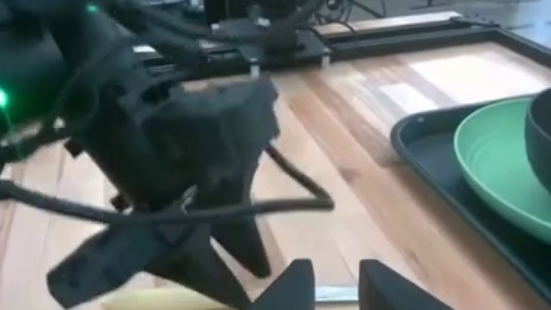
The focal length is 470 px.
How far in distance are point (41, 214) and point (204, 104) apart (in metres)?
0.254

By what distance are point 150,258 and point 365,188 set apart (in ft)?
0.866

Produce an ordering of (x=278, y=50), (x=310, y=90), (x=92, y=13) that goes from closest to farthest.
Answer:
1. (x=92, y=13)
2. (x=310, y=90)
3. (x=278, y=50)

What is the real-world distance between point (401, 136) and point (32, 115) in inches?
14.31

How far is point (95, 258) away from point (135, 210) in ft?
0.210

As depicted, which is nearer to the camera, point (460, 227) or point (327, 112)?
point (460, 227)

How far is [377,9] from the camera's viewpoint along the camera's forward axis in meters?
4.088

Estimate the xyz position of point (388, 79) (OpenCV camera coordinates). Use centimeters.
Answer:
(16.0, -10.5, 66.8)

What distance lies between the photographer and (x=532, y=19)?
3.714 meters

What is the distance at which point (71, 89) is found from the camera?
23.4cm

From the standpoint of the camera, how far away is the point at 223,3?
1.146 metres

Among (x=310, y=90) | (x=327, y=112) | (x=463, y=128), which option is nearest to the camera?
(x=463, y=128)

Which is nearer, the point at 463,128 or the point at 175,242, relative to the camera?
the point at 175,242

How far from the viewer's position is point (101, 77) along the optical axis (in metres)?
0.250

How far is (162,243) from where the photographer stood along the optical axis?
234 millimetres

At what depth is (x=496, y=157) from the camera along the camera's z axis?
45.8cm

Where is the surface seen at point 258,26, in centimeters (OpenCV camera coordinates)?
(-2.5, -18.9, 72.2)

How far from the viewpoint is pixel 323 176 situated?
0.463 m

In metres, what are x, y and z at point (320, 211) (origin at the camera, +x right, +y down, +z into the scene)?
(0.040, 0.050, 0.413)

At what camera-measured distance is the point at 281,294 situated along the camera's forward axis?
0.082 m

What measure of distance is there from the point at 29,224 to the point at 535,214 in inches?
17.04

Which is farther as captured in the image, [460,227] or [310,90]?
[310,90]

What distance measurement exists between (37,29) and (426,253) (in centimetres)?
30.0
